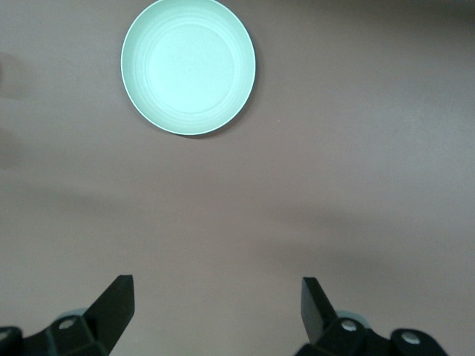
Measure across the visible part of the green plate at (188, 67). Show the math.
True span: about 23.1 cm
Opposite edges: (120, 67), (255, 67)
Span in pixels = 255 - 120 = 135 px
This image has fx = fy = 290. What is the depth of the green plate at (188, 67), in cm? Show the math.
Distance from the camera = focal length * true span / span in pixels = 290 * 23.1 / 135 = 49.6 cm
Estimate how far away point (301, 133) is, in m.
0.52
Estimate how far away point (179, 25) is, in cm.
49.1
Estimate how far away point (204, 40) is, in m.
0.49
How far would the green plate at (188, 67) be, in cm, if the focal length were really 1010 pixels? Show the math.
Distance from the camera = focal length * true span / span in pixels = 1010 * 23.1 / 135 = 172.8 cm
